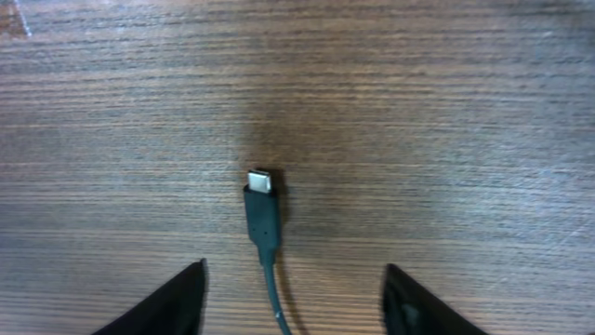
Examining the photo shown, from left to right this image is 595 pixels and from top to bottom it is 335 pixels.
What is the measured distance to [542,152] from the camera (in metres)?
0.088

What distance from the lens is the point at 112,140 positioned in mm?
98

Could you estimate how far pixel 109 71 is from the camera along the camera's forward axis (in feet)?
0.282

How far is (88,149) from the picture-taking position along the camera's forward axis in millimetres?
101

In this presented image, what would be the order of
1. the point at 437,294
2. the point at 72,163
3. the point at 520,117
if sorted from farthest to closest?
the point at 437,294 → the point at 72,163 → the point at 520,117

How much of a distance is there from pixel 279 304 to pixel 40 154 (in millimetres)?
108

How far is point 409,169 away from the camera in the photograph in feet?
0.310

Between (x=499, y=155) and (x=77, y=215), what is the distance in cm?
15.1

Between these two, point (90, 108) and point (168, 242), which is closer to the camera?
point (90, 108)

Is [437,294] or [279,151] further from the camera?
[437,294]

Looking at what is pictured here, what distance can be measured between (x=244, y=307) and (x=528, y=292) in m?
0.120

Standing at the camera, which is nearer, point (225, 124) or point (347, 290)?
point (225, 124)

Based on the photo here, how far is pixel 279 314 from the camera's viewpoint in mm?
135

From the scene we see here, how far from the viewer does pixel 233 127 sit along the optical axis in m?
0.092

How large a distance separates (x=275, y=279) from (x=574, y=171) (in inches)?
4.34

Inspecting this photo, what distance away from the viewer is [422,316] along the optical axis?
0.218 feet

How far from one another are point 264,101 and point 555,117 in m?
0.081

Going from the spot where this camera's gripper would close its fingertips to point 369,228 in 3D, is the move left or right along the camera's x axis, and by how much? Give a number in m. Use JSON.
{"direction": "right", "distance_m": 0.027}

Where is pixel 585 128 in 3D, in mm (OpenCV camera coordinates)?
(81, -11, 83)

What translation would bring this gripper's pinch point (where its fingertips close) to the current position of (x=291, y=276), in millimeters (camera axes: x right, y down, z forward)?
(-1, 11, 32)

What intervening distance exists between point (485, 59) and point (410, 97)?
2.0 centimetres

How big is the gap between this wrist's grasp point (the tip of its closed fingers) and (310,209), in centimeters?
2.4

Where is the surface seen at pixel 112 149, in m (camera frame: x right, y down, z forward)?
(-0.061, -0.006, 0.100)

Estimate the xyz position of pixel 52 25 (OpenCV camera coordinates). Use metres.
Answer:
(-0.065, -0.038, 0.081)

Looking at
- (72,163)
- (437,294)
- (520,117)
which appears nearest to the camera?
(520,117)

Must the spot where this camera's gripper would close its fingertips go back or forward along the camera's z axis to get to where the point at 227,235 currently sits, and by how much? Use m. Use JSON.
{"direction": "forward", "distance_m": 0.022}

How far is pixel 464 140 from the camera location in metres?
0.088
